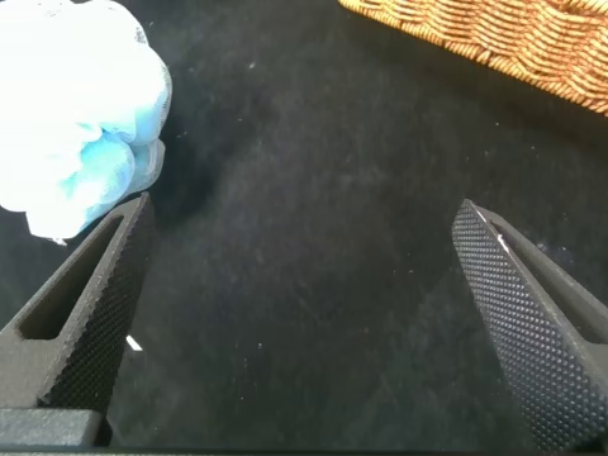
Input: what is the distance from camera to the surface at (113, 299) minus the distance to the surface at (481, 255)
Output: -0.021 m
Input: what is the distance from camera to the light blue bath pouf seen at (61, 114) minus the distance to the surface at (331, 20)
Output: -0.085 m
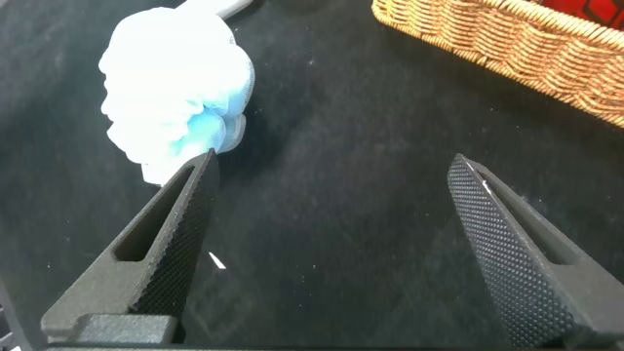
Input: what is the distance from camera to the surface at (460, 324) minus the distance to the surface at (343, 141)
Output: -0.071 m
